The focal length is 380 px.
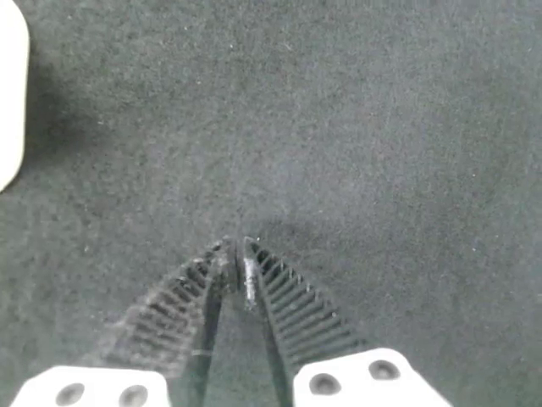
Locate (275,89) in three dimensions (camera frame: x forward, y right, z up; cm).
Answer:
(14.2, 0.4, 4.0)

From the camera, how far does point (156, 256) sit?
136 millimetres

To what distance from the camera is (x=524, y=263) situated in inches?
5.96

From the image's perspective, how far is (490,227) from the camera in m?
0.15

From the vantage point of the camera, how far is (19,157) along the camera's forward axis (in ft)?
0.43

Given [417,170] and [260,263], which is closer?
[260,263]

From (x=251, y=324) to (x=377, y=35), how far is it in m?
0.12

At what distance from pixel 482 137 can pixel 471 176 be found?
1.6cm

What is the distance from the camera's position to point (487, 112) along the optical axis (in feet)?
0.49

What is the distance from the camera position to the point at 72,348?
0.13 meters

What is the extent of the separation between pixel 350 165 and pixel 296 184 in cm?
2.1

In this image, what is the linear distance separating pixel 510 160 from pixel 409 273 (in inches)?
2.36

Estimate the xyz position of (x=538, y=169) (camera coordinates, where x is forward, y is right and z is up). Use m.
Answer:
(0.153, 0.108, 0.011)

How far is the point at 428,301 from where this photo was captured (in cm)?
14.7

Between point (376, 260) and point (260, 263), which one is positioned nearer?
point (260, 263)

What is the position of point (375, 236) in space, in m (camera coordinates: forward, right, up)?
(0.145, 0.041, -0.015)

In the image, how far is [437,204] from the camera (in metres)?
0.15

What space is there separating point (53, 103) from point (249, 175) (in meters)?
0.07

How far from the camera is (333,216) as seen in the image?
0.14m

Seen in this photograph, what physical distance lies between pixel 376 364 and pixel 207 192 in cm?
8.1

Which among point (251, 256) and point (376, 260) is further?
point (376, 260)
